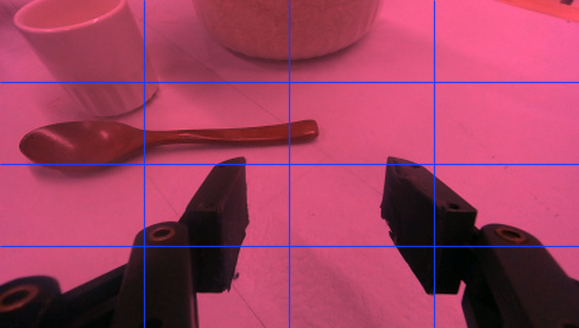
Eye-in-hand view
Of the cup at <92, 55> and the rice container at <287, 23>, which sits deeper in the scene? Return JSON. {"estimate": "rice container"}
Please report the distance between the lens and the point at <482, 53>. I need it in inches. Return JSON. {"estimate_in": 10.2}
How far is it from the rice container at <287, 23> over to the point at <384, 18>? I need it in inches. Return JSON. {"estimate_in": 5.8}
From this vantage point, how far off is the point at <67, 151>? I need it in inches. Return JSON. {"estimate_in": 7.2}
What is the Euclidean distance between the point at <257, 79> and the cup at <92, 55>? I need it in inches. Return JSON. {"estimate_in": 4.5}
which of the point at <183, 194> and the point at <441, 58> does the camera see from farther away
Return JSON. {"estimate": "point at <441, 58>"}
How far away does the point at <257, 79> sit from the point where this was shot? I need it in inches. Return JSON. {"estimate_in": 9.6}
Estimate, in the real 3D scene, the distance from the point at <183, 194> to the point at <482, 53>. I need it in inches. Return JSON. {"estimate_in": 10.7}
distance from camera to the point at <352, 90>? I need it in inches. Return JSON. {"estimate_in": 9.1}
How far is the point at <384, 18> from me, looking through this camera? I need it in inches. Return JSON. {"estimate_in": 12.1}
